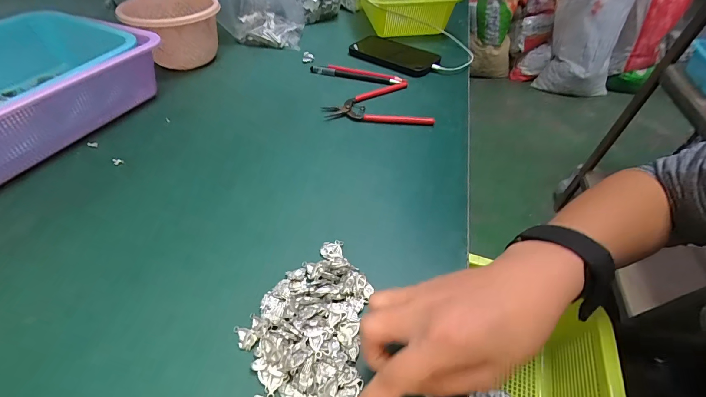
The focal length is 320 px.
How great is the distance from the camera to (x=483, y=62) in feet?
6.907

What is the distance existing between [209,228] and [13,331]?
0.155 meters

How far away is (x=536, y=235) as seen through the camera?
0.711 feet

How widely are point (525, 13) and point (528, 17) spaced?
0.107 ft

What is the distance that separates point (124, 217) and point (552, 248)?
0.377 metres

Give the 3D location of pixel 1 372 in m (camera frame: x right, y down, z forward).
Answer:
(-0.243, 0.121, 0.223)

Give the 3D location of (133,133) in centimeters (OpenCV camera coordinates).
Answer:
(-28.8, -8.4, 42.1)

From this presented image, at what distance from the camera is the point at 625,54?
2.055 meters

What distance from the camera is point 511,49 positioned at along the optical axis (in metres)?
2.074

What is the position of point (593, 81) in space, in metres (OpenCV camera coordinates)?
(1.570, -0.763, 2.099)

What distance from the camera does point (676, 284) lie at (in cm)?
27.2

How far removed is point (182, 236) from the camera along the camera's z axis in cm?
31.1

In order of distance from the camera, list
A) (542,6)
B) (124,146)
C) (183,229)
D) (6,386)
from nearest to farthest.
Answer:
(6,386), (183,229), (124,146), (542,6)

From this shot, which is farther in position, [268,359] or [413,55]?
[413,55]

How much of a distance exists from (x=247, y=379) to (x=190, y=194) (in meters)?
0.210

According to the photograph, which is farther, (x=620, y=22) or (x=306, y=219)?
(x=620, y=22)

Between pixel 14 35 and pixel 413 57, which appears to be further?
pixel 413 57

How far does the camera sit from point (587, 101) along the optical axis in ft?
6.837

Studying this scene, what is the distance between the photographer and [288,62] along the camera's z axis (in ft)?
1.892

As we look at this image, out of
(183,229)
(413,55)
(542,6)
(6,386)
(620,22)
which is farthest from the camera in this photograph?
(542,6)

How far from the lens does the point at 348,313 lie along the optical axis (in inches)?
9.63

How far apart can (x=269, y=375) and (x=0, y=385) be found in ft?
0.590

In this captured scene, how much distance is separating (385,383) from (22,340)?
271 millimetres
